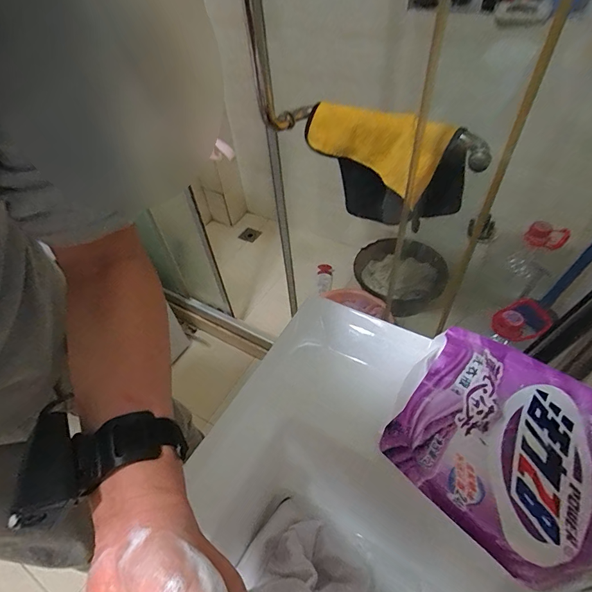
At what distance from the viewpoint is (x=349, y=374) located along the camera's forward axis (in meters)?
0.51

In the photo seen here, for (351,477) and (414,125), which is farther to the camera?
(414,125)

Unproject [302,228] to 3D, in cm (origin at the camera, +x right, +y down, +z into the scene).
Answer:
(3.4, -34.6, 186.4)

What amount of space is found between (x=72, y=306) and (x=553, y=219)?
52.73 inches

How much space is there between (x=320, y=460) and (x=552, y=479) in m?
0.24

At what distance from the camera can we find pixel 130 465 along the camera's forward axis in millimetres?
248

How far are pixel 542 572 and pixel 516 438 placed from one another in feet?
0.38

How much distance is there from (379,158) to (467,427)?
498 millimetres

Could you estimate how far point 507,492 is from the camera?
1.157 ft

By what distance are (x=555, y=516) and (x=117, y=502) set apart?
38.4 cm

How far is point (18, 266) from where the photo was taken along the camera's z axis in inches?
15.38

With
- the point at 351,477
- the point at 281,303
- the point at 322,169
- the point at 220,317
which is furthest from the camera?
the point at 281,303

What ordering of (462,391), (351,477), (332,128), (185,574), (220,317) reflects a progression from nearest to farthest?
1. (185,574)
2. (462,391)
3. (351,477)
4. (332,128)
5. (220,317)

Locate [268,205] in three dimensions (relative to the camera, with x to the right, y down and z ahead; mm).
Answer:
(-154, -512, 2059)

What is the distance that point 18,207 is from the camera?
0.27 meters

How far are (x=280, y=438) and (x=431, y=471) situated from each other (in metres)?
0.19

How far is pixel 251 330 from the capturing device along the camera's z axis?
1412 mm

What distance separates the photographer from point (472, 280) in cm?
147.4

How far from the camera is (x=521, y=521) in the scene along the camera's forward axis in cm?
34.1

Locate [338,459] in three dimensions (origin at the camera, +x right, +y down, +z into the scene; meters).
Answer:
(0.052, 0.199, 0.445)

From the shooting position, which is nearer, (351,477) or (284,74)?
(351,477)

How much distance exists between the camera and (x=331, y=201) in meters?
1.76

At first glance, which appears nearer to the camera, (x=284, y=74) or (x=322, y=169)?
(x=284, y=74)
